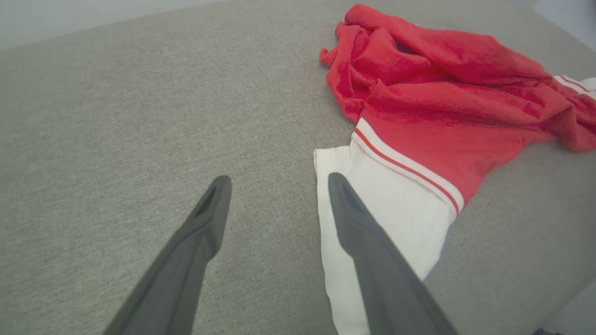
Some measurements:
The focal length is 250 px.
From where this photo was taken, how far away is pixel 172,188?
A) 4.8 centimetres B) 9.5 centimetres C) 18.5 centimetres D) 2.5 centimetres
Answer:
C)
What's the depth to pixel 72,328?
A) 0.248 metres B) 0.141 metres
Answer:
B)
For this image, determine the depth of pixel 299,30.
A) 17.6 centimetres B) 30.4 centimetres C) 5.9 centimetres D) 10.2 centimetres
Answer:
B)
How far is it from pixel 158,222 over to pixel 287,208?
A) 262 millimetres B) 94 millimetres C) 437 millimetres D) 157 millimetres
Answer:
B)
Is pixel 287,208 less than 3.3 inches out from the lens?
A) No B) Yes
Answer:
A)
